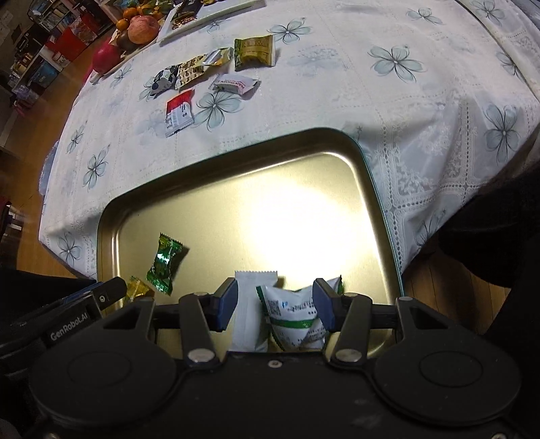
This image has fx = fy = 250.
Tell me the distance from the viewpoint to the tray seen at (x=375, y=189).
(a) 7.3 inches (b) 4.1 inches
-> a
Please give distance of the spot at (x=225, y=189) from the spot at (x=206, y=25).
(a) 16.0 inches (b) 23.2 inches
-> a
Find the depth of the spot at (x=97, y=162).
(a) 6.8 inches (b) 13.8 inches
-> b
Between the spot at (x=339, y=44) and the spot at (x=250, y=268), which is further from where the shot was taken?
(a) the spot at (x=339, y=44) (b) the spot at (x=250, y=268)
-> a
depth of the spot at (x=427, y=86)
(a) 9.2 inches (b) 16.9 inches (c) 5.0 inches
-> a
Tell me the distance between the camera and the spot at (x=174, y=131).
(a) 12.1 inches (b) 20.2 inches
-> a
What's the range from the camera to the spot at (x=206, y=25)?
(a) 15.3 inches (b) 7.8 inches
-> a
Looking at this photo, what's the depth of the spot at (x=225, y=189)?
(a) 40.6 inches (b) 10.0 inches (c) 25.5 inches (d) 16.0 inches
-> b
